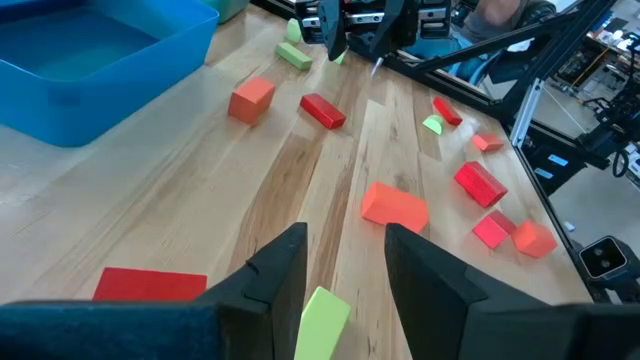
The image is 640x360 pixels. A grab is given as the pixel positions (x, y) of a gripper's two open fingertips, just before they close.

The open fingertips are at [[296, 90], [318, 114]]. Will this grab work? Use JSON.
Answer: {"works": false, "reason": "finger_hits_object"}

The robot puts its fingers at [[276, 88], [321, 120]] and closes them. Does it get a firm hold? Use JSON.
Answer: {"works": false, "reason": "finger_hits_object"}

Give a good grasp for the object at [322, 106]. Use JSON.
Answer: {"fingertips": [[297, 98], [345, 128]]}

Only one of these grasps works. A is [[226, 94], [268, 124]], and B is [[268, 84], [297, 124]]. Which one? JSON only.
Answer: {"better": "A", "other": "misses"}

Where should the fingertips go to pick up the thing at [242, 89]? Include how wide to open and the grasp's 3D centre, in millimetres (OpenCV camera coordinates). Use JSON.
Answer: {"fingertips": [[232, 88], [272, 123]], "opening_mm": 77, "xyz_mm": [-85, -95, 394]}

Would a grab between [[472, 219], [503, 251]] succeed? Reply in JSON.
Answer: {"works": true}

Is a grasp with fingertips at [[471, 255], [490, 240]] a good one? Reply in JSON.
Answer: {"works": false, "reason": "finger_hits_object"}

